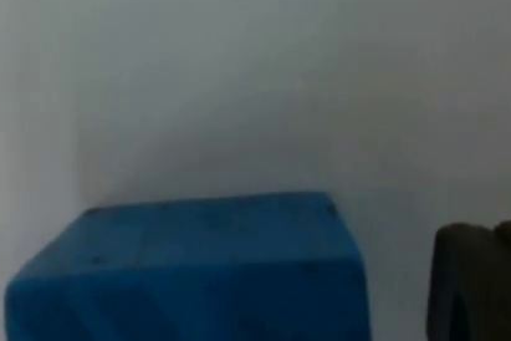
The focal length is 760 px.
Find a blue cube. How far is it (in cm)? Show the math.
Position in the image: (253, 273)
Edge pixels: (20, 271), (364, 271)
Apparent span = 364 - 20 = 344 px
Real span ≈ 4.9 cm
Depth = focal length · real span / apparent span = 760 · 4.9 / 344 = 10.8 cm
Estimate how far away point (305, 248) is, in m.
0.109
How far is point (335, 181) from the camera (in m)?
0.153
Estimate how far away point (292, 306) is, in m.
0.102
